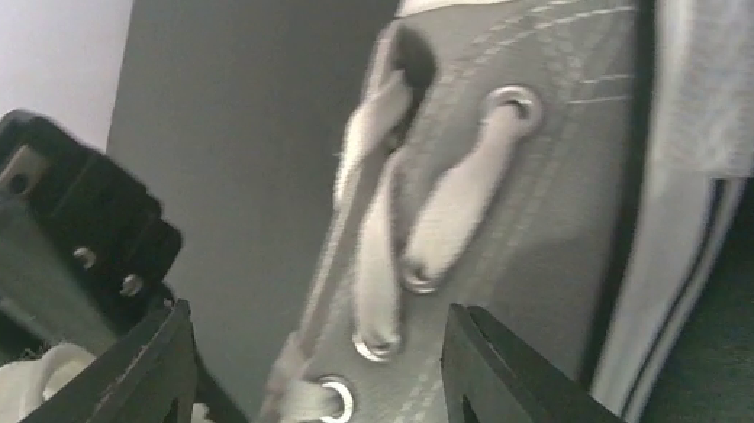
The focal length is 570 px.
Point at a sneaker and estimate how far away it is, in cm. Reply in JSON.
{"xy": [551, 136], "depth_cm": 9.6}
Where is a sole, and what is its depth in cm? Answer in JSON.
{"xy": [706, 118], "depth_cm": 9.7}
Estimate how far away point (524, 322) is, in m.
0.099
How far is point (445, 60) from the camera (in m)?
0.106
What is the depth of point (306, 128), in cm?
25.4
